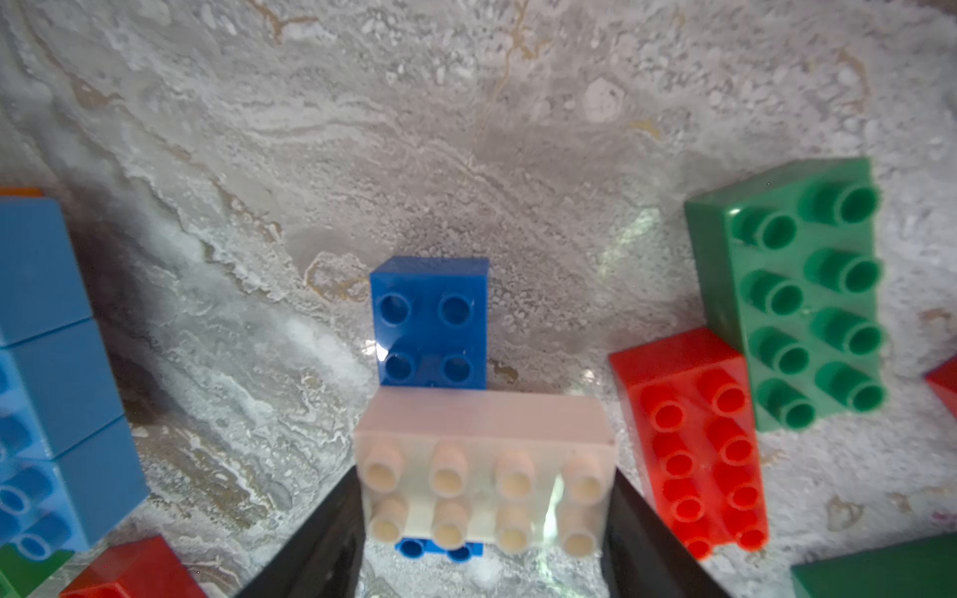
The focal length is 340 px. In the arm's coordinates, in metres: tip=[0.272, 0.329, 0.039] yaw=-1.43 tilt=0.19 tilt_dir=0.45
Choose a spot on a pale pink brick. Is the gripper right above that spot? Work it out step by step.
Pale pink brick: pixel (486, 429)
Spot straight below the gripper: (481, 484)
Offset right in the picture ≈ 0.002 m
Offset up in the picture ≈ 0.022 m
Picture right, in the arm's axes = (cos(yaw), sin(yaw)) = (cos(-1.43), sin(-1.43)) = (0.140, -0.990)
Picture up, in the arm's axes = (-sin(yaw), cos(yaw)) = (0.990, 0.140)
Move = offset right · picture right + offset up · picture up = 0.002 · (0.140, -0.990) + 0.022 · (0.990, 0.140) = (0.022, 0.001) m
Goal = tip + move = (0.272, 0.329) + (0.022, 0.001) = (0.294, 0.330) m
Length of the move = √(0.022² + 0.001²) = 0.022 m
Lined up (within 0.02 m)? 0.022 ≥ 0.02, so no
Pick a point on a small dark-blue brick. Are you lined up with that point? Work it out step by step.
Small dark-blue brick: pixel (430, 321)
Spot straight below the gripper: (481, 484)
Offset right in the picture ≈ -0.014 m
Offset up in the picture ≈ 0.042 m
Picture right, in the arm's axes = (cos(yaw), sin(yaw)) = (cos(-1.43), sin(-1.43)) = (0.140, -0.990)
Picture up, in the arm's axes = (-sin(yaw), cos(yaw)) = (0.990, 0.140)
Move = offset right · picture right + offset up · picture up = -0.014 · (0.140, -0.990) + 0.042 · (0.990, 0.140) = (0.040, 0.020) m
Goal = tip + move = (0.272, 0.329) + (0.040, 0.020) = (0.312, 0.349) m
Length of the move = √(0.040² + 0.020²) = 0.045 m
Lined up (within 0.02 m)? 0.045 ≥ 0.02, so no
